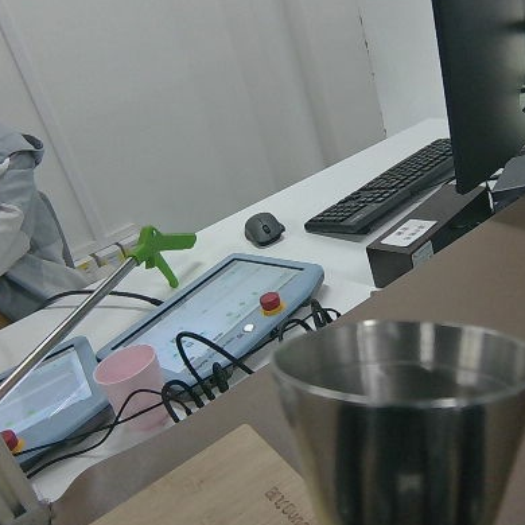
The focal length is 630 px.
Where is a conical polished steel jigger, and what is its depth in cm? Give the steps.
Pixel: (408, 413)
Edge pixels: (295, 438), (520, 438)
Apparent span = 520 - 295 = 225 px
True span ≈ 3.6 cm
Depth = focal length * true span / apparent span = 630 * 3.6 / 225 = 10.1 cm
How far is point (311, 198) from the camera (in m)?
1.332
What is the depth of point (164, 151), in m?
2.529
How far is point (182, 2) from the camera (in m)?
2.447
